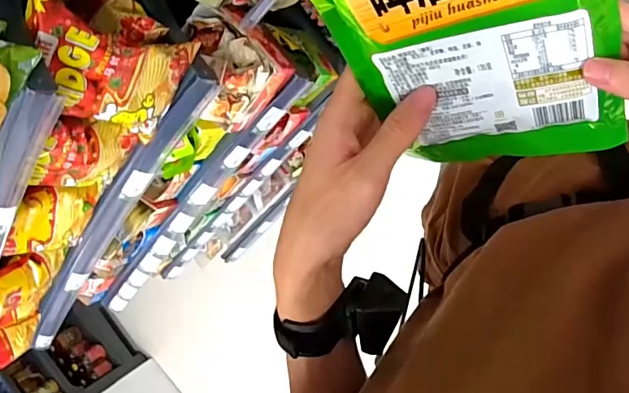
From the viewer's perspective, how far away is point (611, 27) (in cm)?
22.4

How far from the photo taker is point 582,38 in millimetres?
225

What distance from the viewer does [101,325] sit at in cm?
222.0

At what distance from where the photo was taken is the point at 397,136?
274 mm

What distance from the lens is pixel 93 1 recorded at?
637mm

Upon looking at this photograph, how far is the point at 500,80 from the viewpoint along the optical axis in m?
0.261

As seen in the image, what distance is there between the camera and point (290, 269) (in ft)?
1.022

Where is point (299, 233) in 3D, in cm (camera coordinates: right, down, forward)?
(-0.9, 2.2, 30.1)

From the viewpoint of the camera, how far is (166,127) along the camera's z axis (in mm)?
738

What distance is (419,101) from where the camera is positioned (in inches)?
10.88
